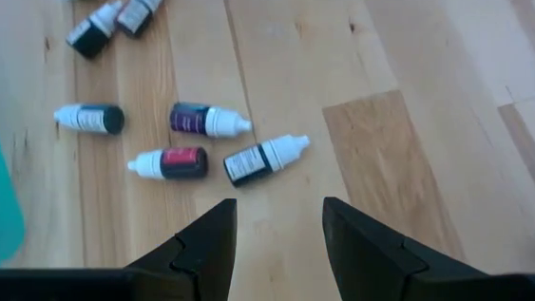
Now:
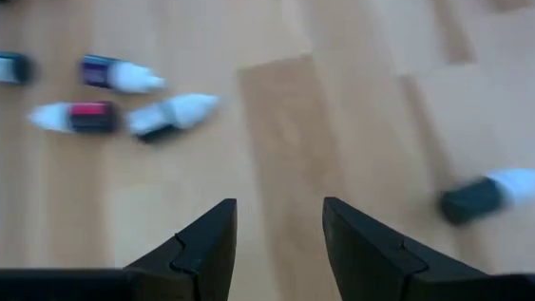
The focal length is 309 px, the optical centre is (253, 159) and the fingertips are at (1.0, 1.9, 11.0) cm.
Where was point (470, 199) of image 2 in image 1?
out of view
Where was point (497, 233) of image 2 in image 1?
out of view
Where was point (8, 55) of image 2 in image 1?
[98, 107]
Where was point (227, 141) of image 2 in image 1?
[319, 181]
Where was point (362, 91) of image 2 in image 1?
[458, 124]
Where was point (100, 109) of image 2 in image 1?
[191, 155]
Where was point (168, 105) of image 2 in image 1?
[258, 148]
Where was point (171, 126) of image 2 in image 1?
[263, 169]
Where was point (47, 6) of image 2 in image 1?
[131, 57]
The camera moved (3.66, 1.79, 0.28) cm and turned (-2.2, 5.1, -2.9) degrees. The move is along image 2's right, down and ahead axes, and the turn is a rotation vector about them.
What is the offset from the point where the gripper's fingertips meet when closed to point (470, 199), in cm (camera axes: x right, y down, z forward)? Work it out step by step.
Match in image 1: out of view, so can't triangulate
Estimated depth ≈ 14.2 cm
Right of the camera = (x − centre x) × depth ÷ focal length = (470 − 253) × 14.2 ÷ 309 = 10.0 cm
Down from the camera = (y − centre y) × depth ÷ focal length = (199 − 159) × 14.2 ÷ 309 = 1.8 cm
Offset = (right, down, depth) − fingertips = (10.0, 1.8, 14.2) − (1.0, 1.9, 11.0) = (9.0, -0.1, 3.2) cm
Would the fingertips close on that exact spot? no
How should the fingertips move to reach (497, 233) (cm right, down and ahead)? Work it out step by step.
Match in image 1: out of view, so can't triangulate
Estimated depth ≈ 15.3 cm
Right of the camera ≈ 12.3 cm
Down from the camera ≈ 3.7 cm
Offset = (right, down, depth) − fingertips = (12.3, 3.7, 15.3) − (1.0, 1.9, 11.0) = (11.3, 1.8, 4.3) cm
Would the fingertips close on that exact spot? no
